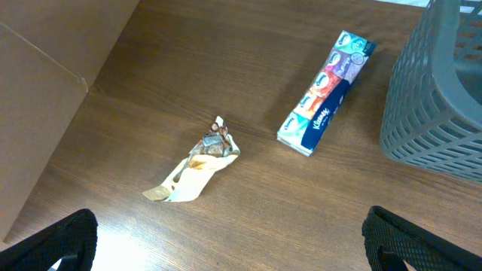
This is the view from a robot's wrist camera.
Distance of the tissue pack seen at [324, 93] from the lens in mm? Seen from the camera, the tissue pack seen at [324, 93] lies at a depth of 468 mm.
What size is the tissue pack seen at [324, 93] along its longest edge in mm? The object referred to as the tissue pack seen at [324, 93] is roughly 268 mm long.
Let me know whether the tissue pack seen at [324, 93] exceeds 120 mm in width. No.
